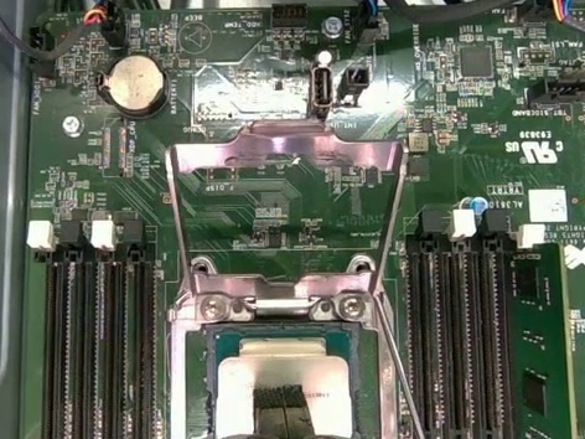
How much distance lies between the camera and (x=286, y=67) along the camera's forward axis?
0.584ft

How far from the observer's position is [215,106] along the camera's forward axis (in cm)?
17.5

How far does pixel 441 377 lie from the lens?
0.557 feet

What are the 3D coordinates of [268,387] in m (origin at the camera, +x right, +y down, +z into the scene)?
(-0.008, 0.054, 0.160)

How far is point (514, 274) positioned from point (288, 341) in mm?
78

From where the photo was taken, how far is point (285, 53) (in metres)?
0.18

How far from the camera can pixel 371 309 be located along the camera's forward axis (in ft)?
0.56

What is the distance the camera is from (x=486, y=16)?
0.18 meters

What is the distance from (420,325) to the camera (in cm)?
17.1

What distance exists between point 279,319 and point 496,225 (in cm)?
7.5

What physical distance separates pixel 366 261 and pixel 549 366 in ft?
0.20

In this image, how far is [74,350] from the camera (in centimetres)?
16.2

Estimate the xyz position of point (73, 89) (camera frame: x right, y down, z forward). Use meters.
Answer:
(-0.080, -0.047, 0.172)

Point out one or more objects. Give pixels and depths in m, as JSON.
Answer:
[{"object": "socket", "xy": [190, 383], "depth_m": 0.165}, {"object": "green circuit board", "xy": [479, 153], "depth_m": 0.180}]
